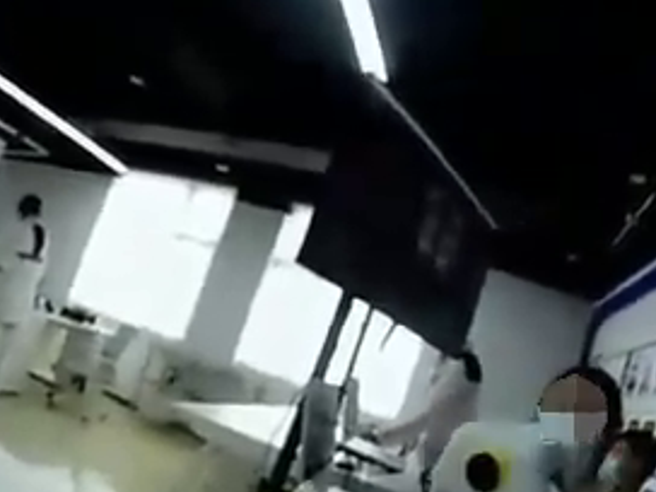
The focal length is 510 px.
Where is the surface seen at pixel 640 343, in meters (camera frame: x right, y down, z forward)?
(2.121, 0.554, 2.926)

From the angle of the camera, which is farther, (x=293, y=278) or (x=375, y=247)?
(x=293, y=278)

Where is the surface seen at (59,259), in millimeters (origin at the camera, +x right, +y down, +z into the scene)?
(-3154, 79, 5448)

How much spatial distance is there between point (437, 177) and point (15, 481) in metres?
0.97

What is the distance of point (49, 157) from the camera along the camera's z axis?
5977mm

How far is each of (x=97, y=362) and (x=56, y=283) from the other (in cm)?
168.5

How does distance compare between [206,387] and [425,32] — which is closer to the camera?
[425,32]

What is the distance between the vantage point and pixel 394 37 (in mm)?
2607

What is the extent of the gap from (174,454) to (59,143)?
409.2 cm

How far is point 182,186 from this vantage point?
223.77 inches

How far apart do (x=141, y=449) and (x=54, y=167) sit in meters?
4.11

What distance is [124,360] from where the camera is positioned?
14.447ft

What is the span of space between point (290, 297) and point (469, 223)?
4027 mm

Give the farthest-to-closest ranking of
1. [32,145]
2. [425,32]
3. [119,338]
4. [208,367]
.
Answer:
[32,145], [208,367], [119,338], [425,32]

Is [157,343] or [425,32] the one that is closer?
[425,32]

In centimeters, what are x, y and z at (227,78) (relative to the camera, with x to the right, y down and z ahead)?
(-69.6, -124.7, 357.0)

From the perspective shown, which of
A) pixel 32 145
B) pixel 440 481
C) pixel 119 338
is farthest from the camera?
pixel 32 145

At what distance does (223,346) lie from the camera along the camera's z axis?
4935 mm

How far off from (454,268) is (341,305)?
267mm

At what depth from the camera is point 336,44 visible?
9.555ft

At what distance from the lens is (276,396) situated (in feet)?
15.29

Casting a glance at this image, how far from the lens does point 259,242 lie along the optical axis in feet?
17.41

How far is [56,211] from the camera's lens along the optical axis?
223.97 inches
